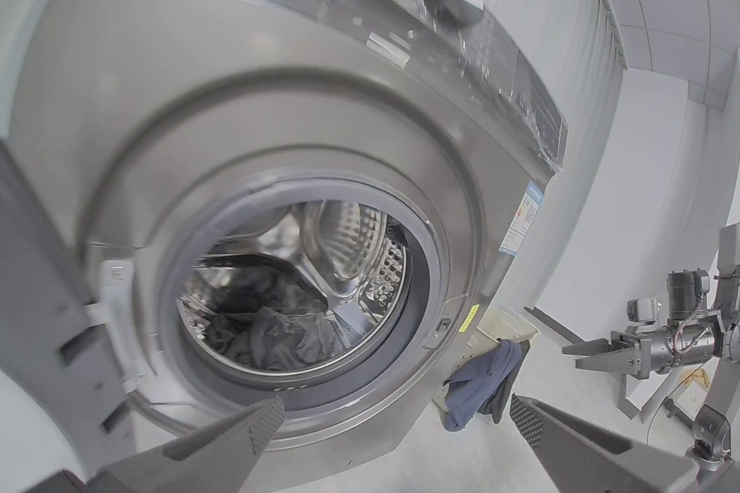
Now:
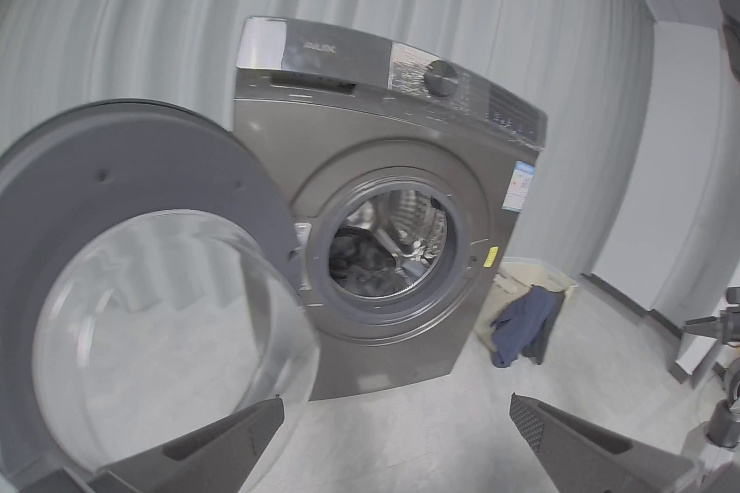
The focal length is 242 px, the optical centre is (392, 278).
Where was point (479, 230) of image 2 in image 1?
[459, 280]
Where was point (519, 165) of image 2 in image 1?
[530, 187]
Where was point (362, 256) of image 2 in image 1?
[280, 292]
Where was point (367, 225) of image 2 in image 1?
[287, 252]
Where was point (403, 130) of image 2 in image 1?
[360, 66]
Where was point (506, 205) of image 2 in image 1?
[504, 246]
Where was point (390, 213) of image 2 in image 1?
[321, 236]
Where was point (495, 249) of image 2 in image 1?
[475, 308]
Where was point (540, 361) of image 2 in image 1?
[497, 418]
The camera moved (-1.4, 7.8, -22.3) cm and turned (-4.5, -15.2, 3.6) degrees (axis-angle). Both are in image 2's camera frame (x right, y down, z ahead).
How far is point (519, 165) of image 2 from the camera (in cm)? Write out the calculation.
In image 1: (530, 187)
Lens distortion: too large to triangulate
Estimated depth: about 45.5 cm
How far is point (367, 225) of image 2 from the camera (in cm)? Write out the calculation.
In image 1: (287, 252)
Lens distortion: small
Without the rotation = (287, 252) rotated by (4.5, 15.2, -3.6) degrees = (354, 239)
Shift in y = 239 - 225 = 14 px
Pixels from centre = 239 - 278 = -39 px
Depth = (focal length * move down - pixels from centre * move ahead) / shift = (242 * 7.8 - (-39) * (-22.3)) / 14 = (1887.6 - 869.7) / 14 = 1017.9 / 14 = 72.7 cm
